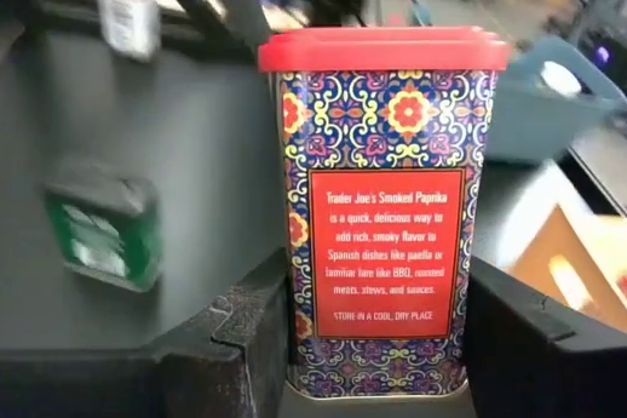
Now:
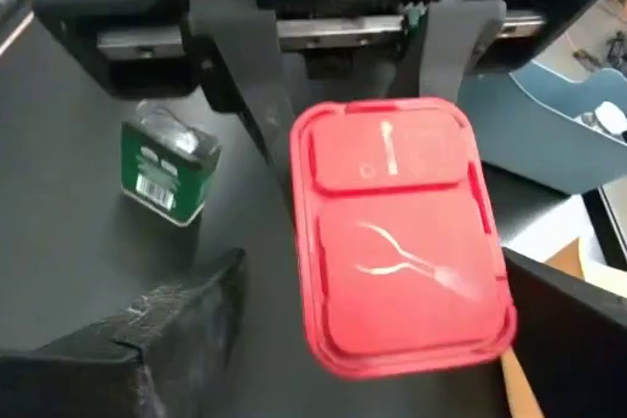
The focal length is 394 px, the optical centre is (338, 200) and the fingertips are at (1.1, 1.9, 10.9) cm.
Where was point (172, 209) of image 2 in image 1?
[125, 273]
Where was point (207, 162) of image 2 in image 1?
[143, 209]
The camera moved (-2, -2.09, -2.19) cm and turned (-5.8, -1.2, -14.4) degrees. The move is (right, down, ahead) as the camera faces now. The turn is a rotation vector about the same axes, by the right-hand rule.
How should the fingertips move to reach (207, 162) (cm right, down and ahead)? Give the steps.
Same point in image 1: (143, 209)
Lens distortion: small
Without the rotation = (143, 209) rotated by (5.8, 1.2, 14.4) degrees = (160, 122)
Parallax in x = 160 - 207 = -47 px
Pixels from centre = 160 - 338 = -178 px
Depth = (focal length * move right - pixels from centre * move ahead) / parallax = (394 * (-2) - (-178) * (-2.19)) / (-47) = (-788 - 389.82) / (-47) = -1177.82 / (-47) = 25.1 cm
Right of the camera = (x - centre x) * depth / focal length = (207 - 338) * 25.1 / 394 = -8.3 cm
Down from the camera = (y - centre y) * depth / focal length = (162 - 200) * 25.1 / 394 = -2.4 cm
From the fingertips = (right, down, depth) - fingertips = (-8.3, -2.4, 25.1) - (1.1, 1.9, 10.9) = (-9.4, -4.3, 14.2) cm
Is that point where the fingertips would close? no
